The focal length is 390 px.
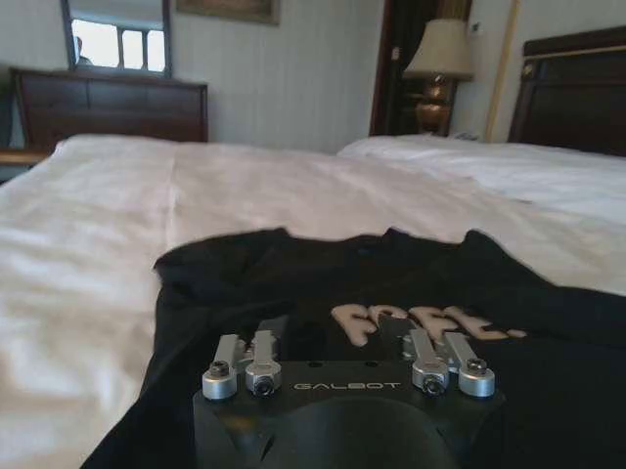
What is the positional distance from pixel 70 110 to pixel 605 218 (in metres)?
2.850

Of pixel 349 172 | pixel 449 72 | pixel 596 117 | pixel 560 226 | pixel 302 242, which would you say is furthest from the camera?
pixel 449 72

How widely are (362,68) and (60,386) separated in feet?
12.310

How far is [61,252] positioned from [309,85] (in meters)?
3.327

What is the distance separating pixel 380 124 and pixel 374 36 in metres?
0.775

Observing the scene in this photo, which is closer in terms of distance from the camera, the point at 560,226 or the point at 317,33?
the point at 560,226

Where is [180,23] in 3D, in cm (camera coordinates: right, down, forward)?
(-103.0, -165.0, 292.0)

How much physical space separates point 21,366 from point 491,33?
8.933ft

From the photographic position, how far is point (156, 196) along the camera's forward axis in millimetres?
622

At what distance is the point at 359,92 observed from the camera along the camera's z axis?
11.799 feet

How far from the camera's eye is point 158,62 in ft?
9.618

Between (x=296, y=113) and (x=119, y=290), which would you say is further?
(x=296, y=113)

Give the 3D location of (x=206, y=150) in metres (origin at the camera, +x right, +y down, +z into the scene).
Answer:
(-0.321, -0.263, 1.138)

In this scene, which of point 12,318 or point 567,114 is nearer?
point 12,318

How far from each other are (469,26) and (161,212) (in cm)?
260.8

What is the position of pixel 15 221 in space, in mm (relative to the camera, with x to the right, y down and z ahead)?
(-372, -23, 473)

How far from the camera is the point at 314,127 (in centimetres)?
355.6

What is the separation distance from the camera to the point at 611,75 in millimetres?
1659

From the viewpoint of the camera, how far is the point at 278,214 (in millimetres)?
594

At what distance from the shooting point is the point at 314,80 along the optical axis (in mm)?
3416

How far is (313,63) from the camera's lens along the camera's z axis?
3.368m

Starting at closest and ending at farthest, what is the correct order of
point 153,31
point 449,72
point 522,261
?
1. point 522,261
2. point 449,72
3. point 153,31

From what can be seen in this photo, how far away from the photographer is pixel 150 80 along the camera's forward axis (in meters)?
2.562
